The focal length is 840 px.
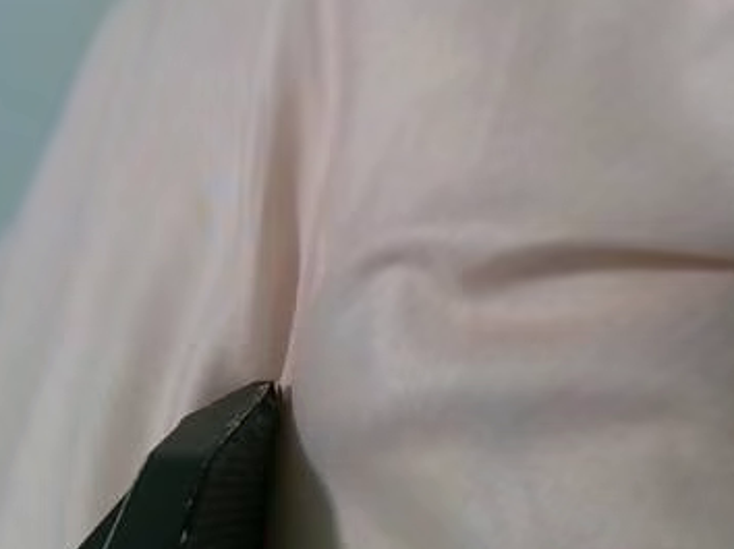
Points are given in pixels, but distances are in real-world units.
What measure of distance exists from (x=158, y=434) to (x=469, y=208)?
6.3 centimetres

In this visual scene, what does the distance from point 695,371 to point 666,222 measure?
1.4 cm

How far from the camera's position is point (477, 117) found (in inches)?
3.61

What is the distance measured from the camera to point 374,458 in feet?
0.30

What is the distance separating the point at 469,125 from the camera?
0.09 m

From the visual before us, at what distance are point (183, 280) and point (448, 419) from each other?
0.200 feet

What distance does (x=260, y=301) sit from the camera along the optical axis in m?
0.12

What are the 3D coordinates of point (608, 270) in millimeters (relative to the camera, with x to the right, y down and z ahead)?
(24, 0, 80)

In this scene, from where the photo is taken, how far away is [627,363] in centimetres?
7.5

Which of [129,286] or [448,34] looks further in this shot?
[129,286]

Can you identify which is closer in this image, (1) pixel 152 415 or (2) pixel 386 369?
(2) pixel 386 369

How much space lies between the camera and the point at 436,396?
0.275 feet

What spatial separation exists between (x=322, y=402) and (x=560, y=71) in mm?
46

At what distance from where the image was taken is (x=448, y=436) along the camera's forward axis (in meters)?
0.08

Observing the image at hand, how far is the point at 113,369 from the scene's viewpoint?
13.5 cm

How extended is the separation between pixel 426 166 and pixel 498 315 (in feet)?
0.07

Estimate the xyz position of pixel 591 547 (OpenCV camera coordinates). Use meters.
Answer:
(0.020, 0.024, 0.072)

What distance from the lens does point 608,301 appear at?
7.8 centimetres

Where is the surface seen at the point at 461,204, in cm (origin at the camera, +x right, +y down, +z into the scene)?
(1.0, -0.7, 8.8)

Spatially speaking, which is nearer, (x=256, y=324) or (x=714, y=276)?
(x=714, y=276)
